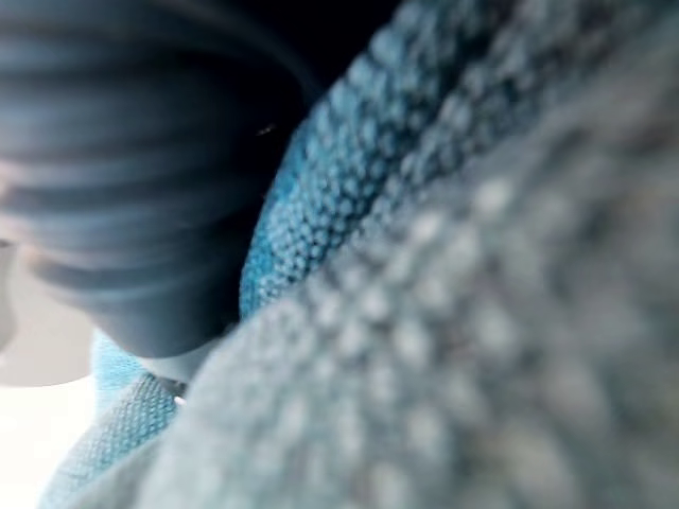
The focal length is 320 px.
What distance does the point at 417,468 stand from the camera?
35 millimetres

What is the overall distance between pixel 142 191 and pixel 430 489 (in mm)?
63

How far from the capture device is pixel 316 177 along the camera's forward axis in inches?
2.11

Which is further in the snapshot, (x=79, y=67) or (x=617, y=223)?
(x=79, y=67)

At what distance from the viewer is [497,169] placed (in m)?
0.039

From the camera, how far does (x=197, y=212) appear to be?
0.210 ft

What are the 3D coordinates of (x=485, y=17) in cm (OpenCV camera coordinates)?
(1.8, -2.9, 3.7)

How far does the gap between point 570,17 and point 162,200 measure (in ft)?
0.211

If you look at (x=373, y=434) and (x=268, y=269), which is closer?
(x=373, y=434)

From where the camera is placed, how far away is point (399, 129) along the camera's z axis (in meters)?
0.046

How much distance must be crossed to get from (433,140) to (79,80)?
6.2 centimetres

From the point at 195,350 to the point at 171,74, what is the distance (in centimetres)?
5.9

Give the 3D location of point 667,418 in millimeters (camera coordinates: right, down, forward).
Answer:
(27, 12, 25)

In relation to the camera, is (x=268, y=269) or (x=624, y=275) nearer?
(x=624, y=275)

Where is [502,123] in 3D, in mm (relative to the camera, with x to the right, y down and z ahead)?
(21, -18, 40)

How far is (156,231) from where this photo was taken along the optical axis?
6.3 centimetres

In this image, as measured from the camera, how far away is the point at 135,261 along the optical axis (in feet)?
0.216

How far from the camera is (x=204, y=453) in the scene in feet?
0.151

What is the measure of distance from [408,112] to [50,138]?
58 mm

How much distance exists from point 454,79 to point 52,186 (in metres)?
0.072

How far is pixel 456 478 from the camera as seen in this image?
33 mm
